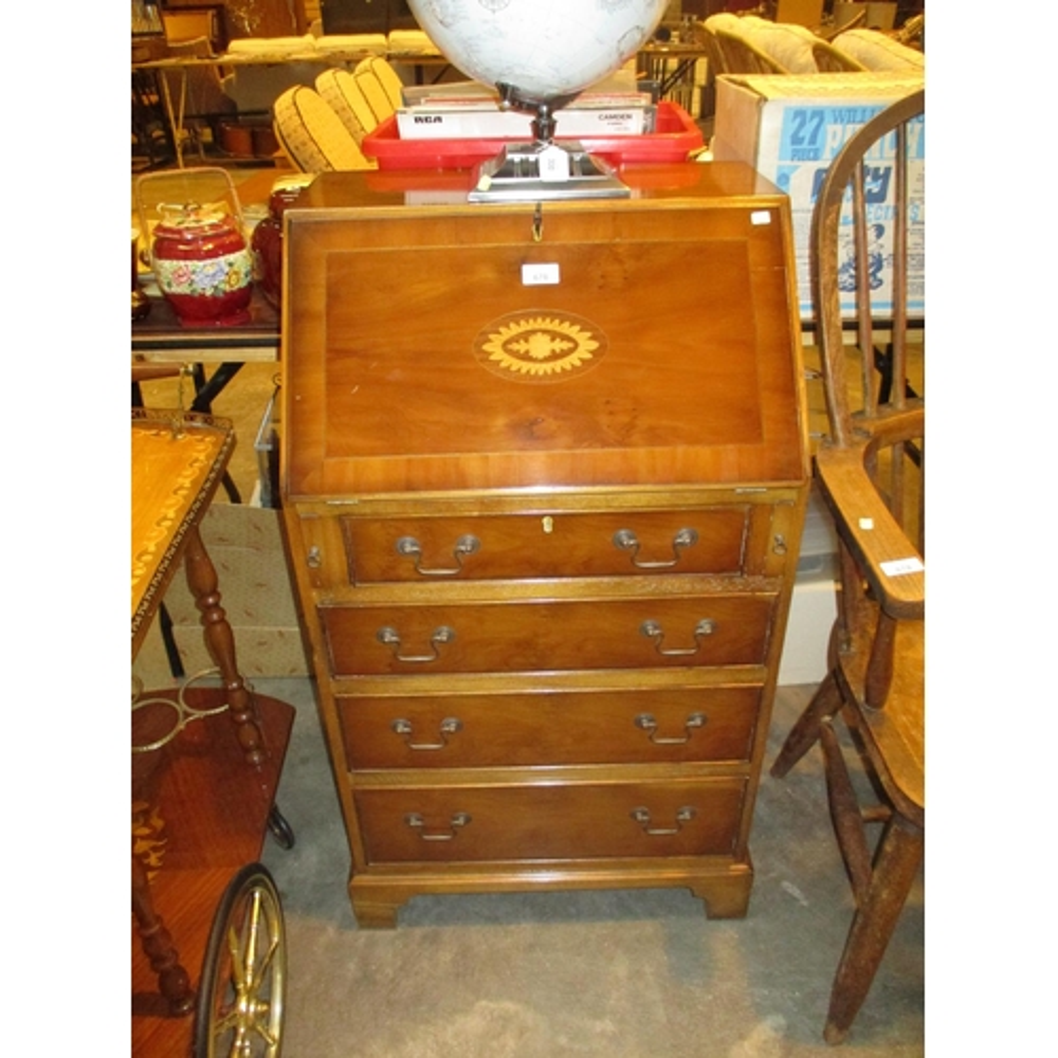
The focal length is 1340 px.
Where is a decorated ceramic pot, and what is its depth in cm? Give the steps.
Location: (204, 265)
Endpoints: (178, 208), (229, 324)
Size in the image = √((229 - 178)² + (324 - 208)²) = 127 px
Real size ≈ 16.6 cm
Depth = focal length × real size / size in the image = 1340 × 16.6 / 127 = 175.1 cm
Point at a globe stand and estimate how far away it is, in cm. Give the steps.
Location: (542, 161)
Endpoints: (504, 149), (629, 189)
Size in the image = √((629 - 504)² + (189 - 149)²) = 131 px
Real size ≈ 14.9 cm
Depth = focal length × real size / size in the image = 1340 × 14.9 / 131 = 152.4 cm
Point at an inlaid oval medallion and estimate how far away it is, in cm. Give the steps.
Location: (540, 345)
Endpoints: (475, 348), (606, 345)
Size in the image = √((606 - 475)² + (348 - 345)²) = 131 px
Real size ≈ 14.6 cm
Depth = focal length × real size / size in the image = 1340 × 14.6 / 131 = 149.3 cm
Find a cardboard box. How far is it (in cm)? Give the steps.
Location: (809, 149)
Endpoints: (756, 77), (923, 314)
Size in the image = √((923 - 756)² + (314 - 77)²) = 290 px
Real size ≈ 37.2 cm
Depth = focal length × real size / size in the image = 1340 × 37.2 / 290 = 171.9 cm
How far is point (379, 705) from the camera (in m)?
1.633
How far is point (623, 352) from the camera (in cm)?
148.6
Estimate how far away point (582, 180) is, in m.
1.522
